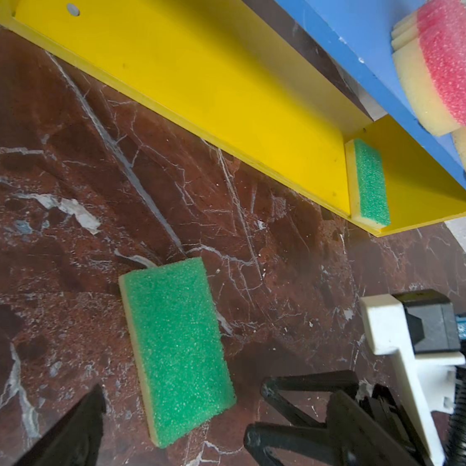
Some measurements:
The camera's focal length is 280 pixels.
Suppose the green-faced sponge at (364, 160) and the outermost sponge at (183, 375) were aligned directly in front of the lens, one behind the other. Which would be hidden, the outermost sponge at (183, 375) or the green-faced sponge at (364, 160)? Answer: the green-faced sponge
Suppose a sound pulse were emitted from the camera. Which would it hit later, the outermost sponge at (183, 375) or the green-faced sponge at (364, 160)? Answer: the green-faced sponge
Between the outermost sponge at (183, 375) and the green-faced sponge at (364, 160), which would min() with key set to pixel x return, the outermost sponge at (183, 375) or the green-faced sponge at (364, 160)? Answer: the outermost sponge
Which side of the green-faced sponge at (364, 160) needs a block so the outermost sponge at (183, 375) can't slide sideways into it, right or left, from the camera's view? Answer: left
